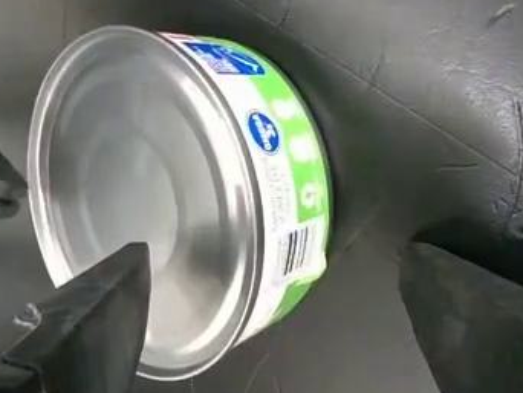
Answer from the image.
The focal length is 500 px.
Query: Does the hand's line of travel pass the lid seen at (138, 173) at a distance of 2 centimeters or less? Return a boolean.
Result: False
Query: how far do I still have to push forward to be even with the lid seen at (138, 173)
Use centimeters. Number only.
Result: 1.4
